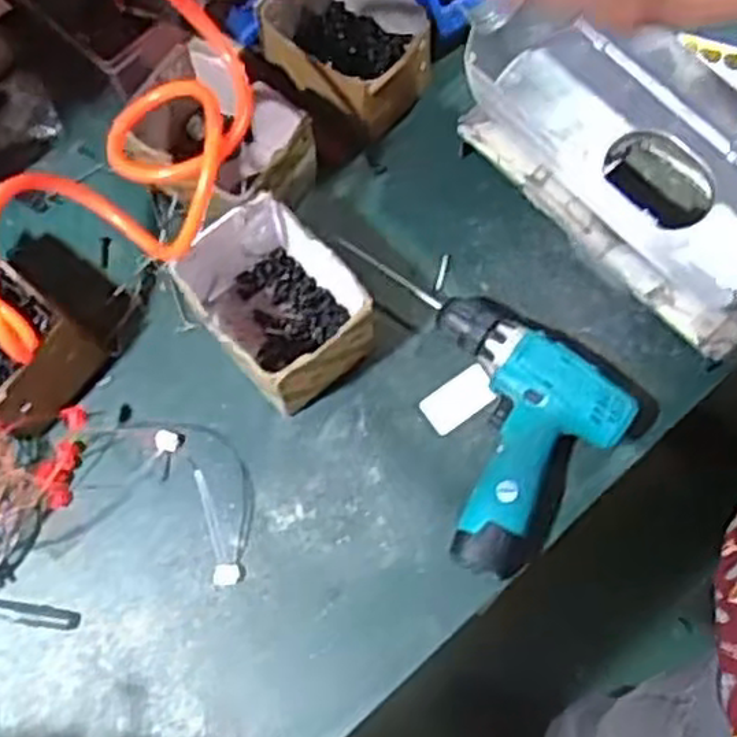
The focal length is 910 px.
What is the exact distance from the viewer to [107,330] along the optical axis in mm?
828

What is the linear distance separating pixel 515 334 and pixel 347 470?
185mm

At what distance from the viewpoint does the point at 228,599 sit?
0.757 meters

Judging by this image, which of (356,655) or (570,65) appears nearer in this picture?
(356,655)

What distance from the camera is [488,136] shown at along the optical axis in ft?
2.670

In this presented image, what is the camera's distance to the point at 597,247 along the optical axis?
781 millimetres

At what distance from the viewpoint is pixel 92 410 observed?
2.693ft

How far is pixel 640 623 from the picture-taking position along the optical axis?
52.10 inches

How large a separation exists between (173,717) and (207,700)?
0.029 metres

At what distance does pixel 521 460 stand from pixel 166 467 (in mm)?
303

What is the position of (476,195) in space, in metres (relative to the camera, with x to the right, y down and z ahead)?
(0.103, -0.166, 0.871)

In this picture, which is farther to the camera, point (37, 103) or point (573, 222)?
point (37, 103)

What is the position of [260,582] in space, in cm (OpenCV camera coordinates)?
(-8.9, 17.8, 76.2)

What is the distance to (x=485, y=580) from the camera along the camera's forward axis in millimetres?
739

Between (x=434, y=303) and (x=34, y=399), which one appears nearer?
(x=34, y=399)

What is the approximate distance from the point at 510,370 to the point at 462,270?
12.7 cm

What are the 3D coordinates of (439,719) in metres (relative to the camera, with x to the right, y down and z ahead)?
(0.101, 0.502, 1.303)

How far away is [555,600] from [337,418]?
672mm

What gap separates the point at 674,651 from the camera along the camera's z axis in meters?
1.315

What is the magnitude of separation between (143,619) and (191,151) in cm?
43.6

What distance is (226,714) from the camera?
2.412 ft
